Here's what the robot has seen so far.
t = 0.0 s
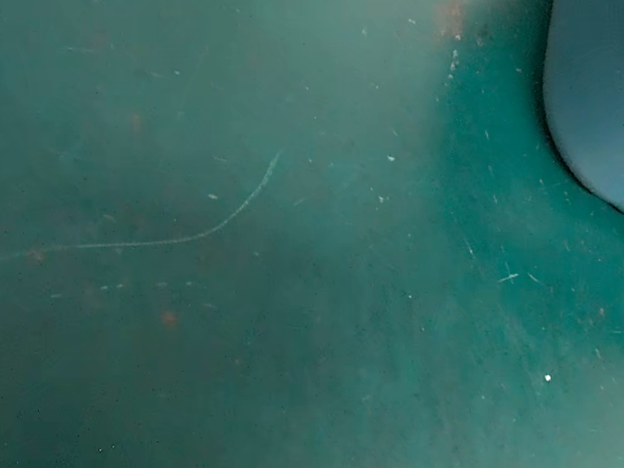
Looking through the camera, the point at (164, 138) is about 155 mm away.
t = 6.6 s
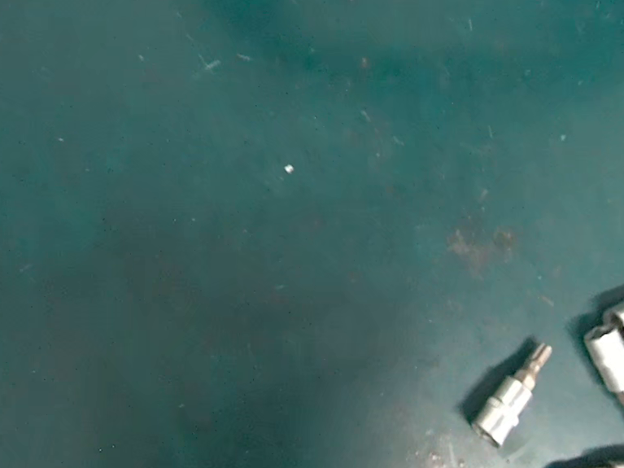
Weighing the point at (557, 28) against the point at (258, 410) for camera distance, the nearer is the point at (258, 410).
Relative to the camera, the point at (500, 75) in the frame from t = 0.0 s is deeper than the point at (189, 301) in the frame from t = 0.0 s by 64 mm.
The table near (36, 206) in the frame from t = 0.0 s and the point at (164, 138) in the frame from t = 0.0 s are 35 mm apart.
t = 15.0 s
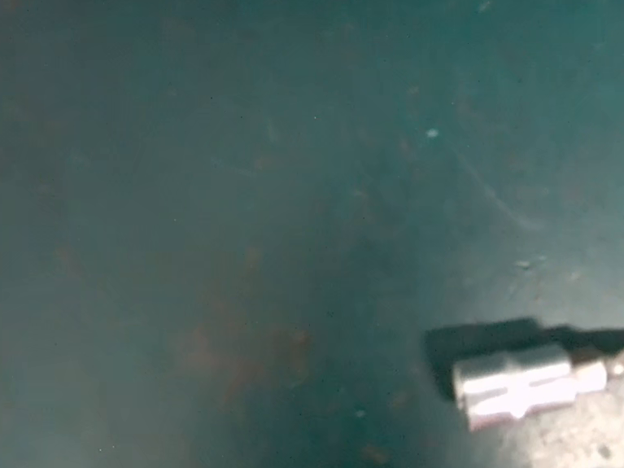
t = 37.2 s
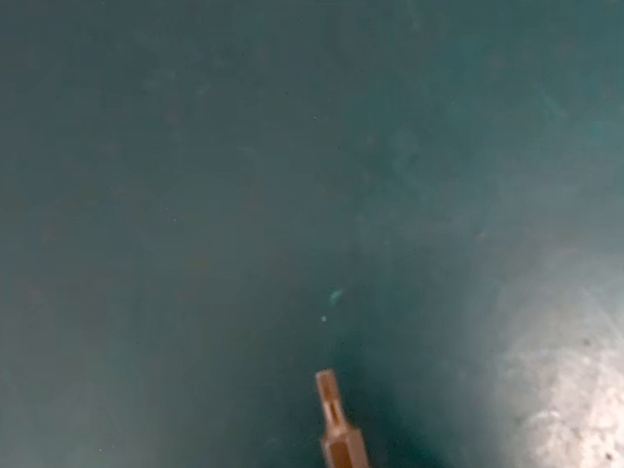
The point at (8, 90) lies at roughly 100 mm from the camera.
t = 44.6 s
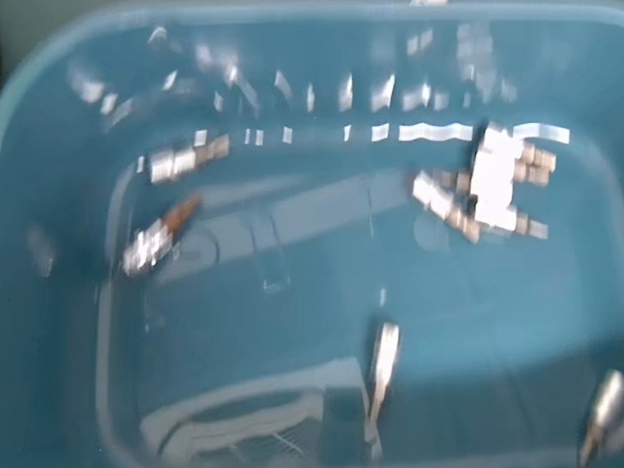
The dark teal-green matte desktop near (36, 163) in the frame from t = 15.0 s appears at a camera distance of 98 mm.
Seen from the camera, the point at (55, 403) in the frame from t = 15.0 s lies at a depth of 100 mm.
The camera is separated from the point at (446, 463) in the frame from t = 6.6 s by 153 mm.
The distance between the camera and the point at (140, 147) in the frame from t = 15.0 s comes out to 95 mm.
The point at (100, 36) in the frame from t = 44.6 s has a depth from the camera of 186 mm.
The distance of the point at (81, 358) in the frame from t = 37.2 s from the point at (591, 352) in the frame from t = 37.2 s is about 89 mm.
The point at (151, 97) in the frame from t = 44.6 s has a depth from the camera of 214 mm.
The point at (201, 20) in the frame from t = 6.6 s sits 169 mm from the camera.
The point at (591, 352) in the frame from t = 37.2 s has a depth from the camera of 87 mm.
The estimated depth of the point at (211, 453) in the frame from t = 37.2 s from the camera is 99 mm.
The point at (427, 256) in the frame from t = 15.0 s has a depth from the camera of 90 mm.
